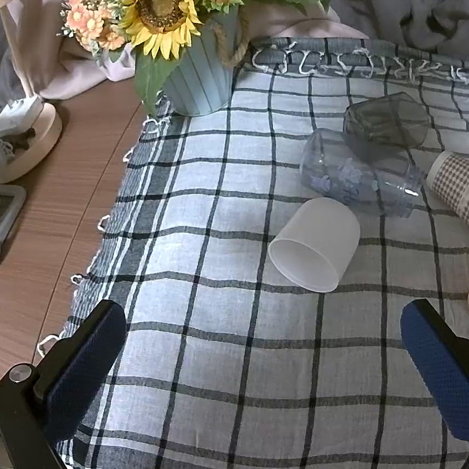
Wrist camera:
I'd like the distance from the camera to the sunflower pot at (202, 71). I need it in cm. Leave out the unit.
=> 40.7
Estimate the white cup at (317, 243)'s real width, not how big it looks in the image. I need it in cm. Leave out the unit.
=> 6.4
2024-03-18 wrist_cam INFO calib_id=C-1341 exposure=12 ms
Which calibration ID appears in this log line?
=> C-1341
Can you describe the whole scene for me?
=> A checked cloth with a fringed edge is spread over a wood-look surface, with several cups lying on it, including a plain white one and some see-through ones. A bucket-like pot of artificial-looking flowers, including a sunflower, stands at the back near some pinkish fabric. Two dark gripper fingers reach in from the lower corners.
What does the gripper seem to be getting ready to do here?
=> Possibly pick up a cup
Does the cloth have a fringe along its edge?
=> Yes, it does
